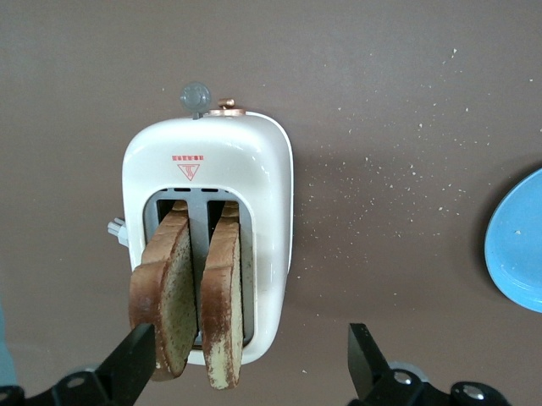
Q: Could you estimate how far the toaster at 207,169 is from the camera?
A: Roughly 242 mm from the viewpoint.
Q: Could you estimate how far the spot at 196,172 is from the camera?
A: Roughly 243 mm from the viewpoint.
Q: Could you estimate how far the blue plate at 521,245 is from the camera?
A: Roughly 395 mm from the viewpoint.
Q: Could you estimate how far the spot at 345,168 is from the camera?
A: Roughly 394 mm from the viewpoint.
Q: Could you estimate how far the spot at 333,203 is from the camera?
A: Roughly 408 mm from the viewpoint.
